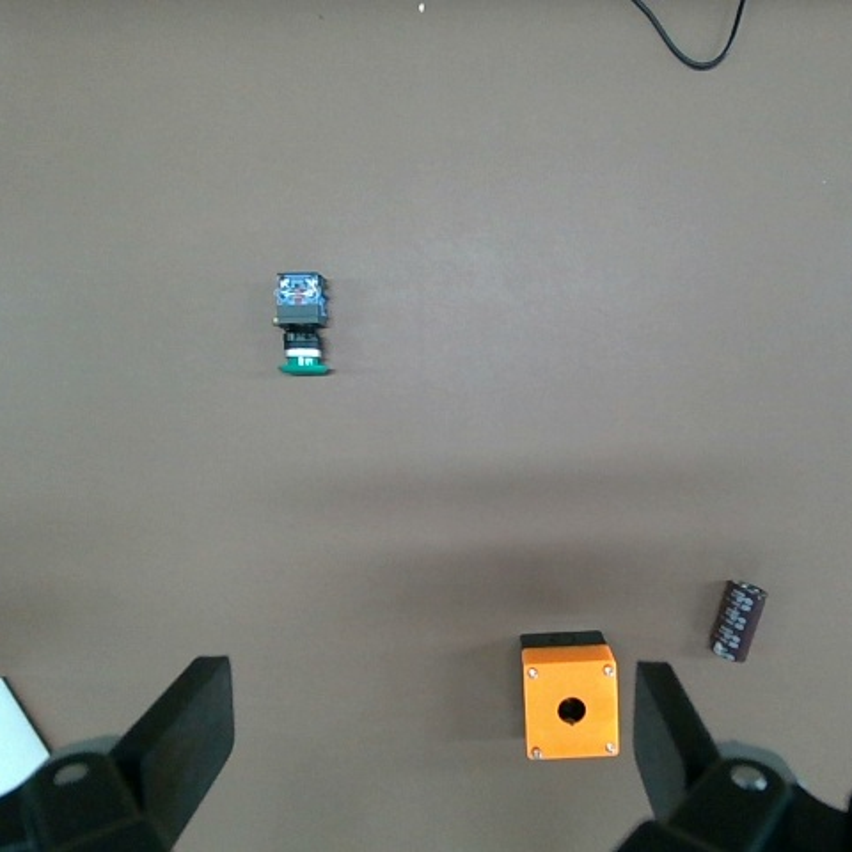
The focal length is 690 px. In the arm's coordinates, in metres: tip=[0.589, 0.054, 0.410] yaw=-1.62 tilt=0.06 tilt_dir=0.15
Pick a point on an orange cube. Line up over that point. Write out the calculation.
Orange cube: at (570, 700)
Spot straight below the gripper: (474, 471)
Offset right in the picture ≈ 0.076 m
Offset up in the picture ≈ -0.180 m
Picture right, in the arm's axes = (cos(yaw), sin(yaw)) = (cos(-1.62), sin(-1.62)) = (-0.049, -0.999)
Picture up, in the arm's axes = (-sin(yaw), cos(yaw)) = (0.999, -0.049)
Move = offset right × picture right + offset up × picture up = 0.076 × (-0.049, -0.999) + (-0.180) × (0.999, -0.049) = (-0.184, -0.067) m
Goal = tip + move = (0.589, 0.054) + (-0.184, -0.067) = (0.405, -0.013) m
Distance to move = √((-0.184)² + (-0.067)²) = 0.196 m
Lined up already (within 0.02 m)? 0.196 ≥ 0.02, so no
